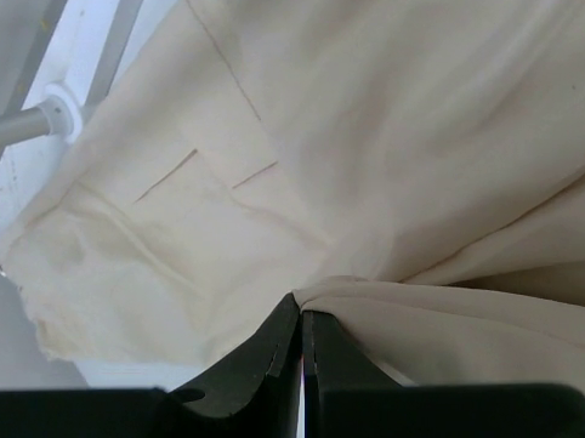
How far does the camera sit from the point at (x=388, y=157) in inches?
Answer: 10.2 inches
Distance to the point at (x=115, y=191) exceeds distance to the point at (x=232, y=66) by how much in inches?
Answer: 5.7 inches
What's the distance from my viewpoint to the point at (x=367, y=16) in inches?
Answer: 10.0 inches
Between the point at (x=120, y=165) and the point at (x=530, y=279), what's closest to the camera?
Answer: the point at (x=530, y=279)
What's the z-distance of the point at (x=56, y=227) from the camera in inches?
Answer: 22.0 inches
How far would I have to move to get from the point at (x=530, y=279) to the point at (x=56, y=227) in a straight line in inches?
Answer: 20.1 inches
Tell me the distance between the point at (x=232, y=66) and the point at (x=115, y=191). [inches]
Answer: 8.3 inches
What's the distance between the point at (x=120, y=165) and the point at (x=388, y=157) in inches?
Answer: 11.0 inches
